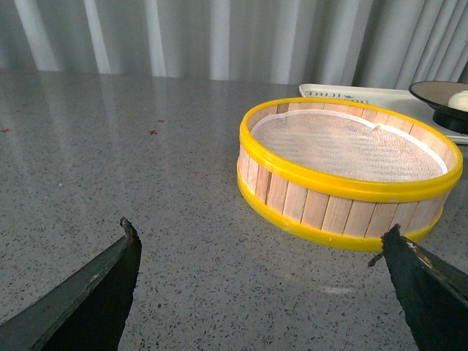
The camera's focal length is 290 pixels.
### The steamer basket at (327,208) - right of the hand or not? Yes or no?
yes

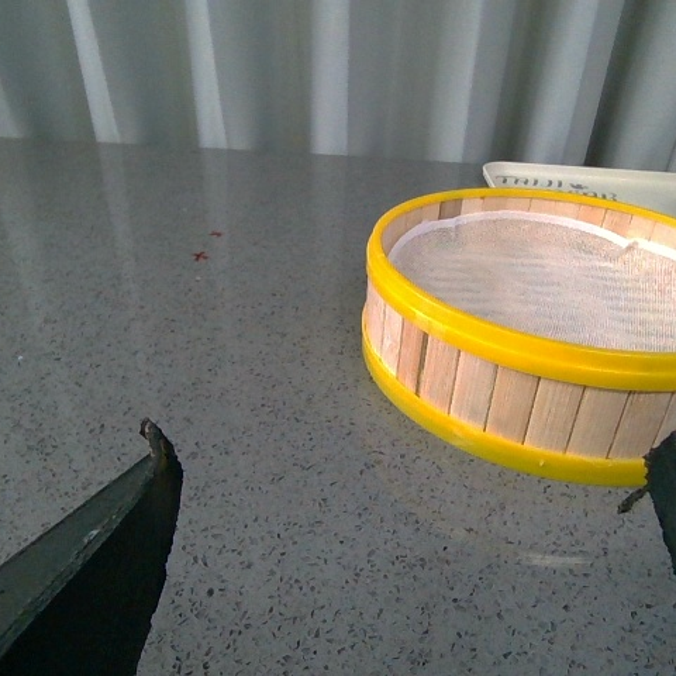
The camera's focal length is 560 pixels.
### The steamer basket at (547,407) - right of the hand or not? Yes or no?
yes

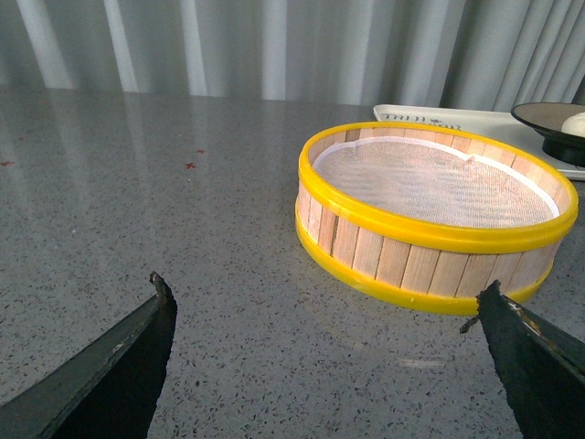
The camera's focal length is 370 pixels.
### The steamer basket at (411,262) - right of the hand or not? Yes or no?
yes

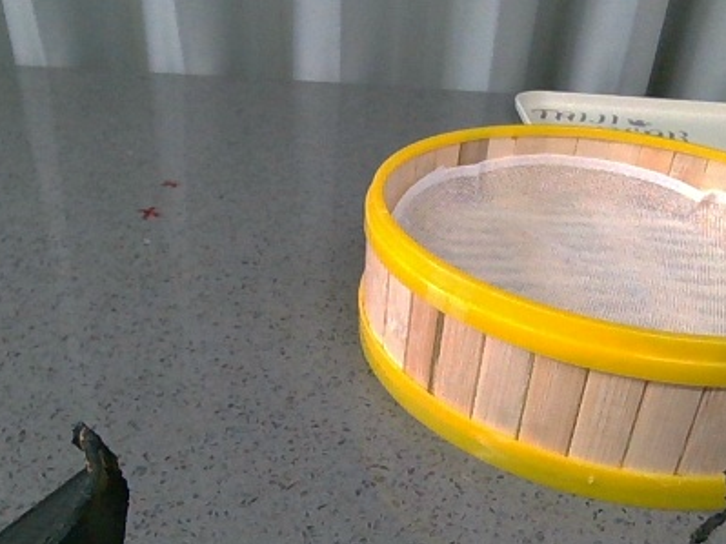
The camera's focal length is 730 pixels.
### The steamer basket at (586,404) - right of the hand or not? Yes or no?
yes

